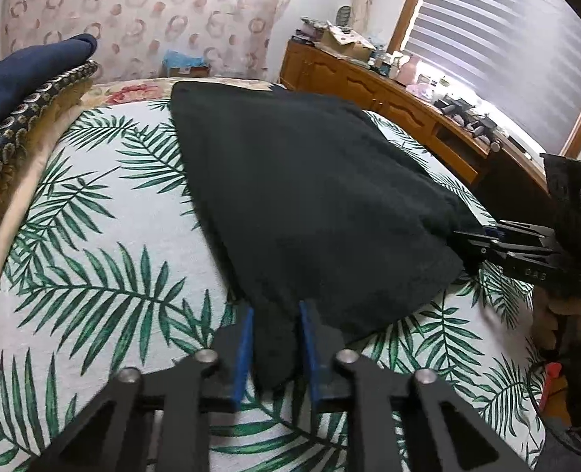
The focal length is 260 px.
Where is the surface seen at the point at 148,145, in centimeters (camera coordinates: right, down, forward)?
(-13.0, -8.4, 20.4)

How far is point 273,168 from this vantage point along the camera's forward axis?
0.187m

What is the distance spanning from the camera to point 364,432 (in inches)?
1.80

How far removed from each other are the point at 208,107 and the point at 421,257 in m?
0.249

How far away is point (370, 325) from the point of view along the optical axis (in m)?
0.134

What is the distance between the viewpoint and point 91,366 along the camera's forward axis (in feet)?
0.278

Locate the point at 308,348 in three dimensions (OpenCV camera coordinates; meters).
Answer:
(0.007, 0.039, 0.084)

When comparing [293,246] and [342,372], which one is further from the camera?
[293,246]

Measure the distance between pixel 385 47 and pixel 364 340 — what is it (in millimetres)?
2056

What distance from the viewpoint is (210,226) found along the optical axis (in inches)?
6.32

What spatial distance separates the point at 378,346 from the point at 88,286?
17.0 centimetres

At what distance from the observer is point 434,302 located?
0.571 ft

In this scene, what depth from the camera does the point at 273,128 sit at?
0.229 meters

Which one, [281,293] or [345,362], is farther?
[281,293]

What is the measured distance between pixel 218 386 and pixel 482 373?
0.194 metres

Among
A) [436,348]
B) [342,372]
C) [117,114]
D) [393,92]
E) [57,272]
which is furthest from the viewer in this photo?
[393,92]

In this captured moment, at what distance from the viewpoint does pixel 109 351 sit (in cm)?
9.4

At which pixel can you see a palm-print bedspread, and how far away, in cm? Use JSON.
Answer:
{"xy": [113, 262], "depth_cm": 12.4}
